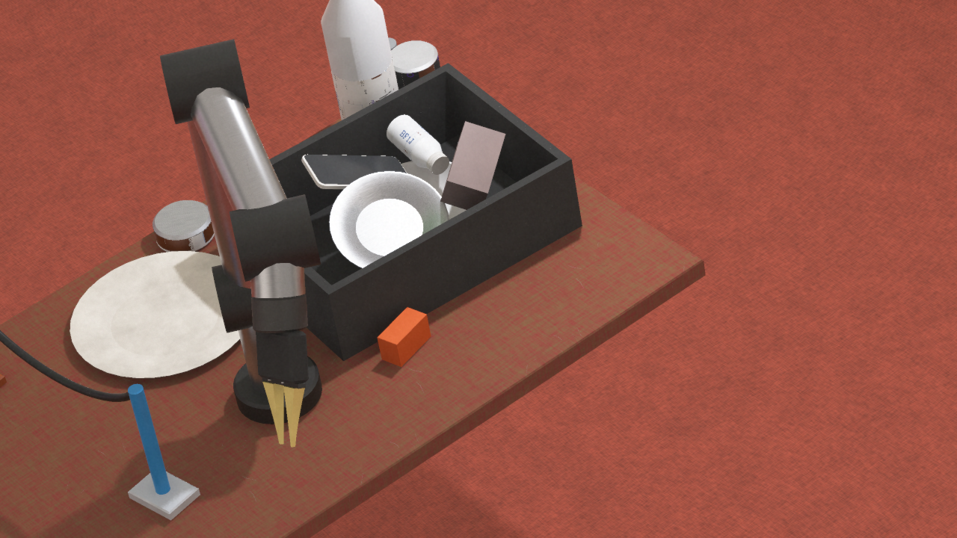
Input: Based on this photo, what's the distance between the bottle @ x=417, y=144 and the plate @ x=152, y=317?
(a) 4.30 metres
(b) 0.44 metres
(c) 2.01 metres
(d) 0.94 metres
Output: b
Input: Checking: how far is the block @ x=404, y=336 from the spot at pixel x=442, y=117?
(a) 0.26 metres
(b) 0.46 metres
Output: b
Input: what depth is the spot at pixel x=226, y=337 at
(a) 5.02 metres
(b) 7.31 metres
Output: a
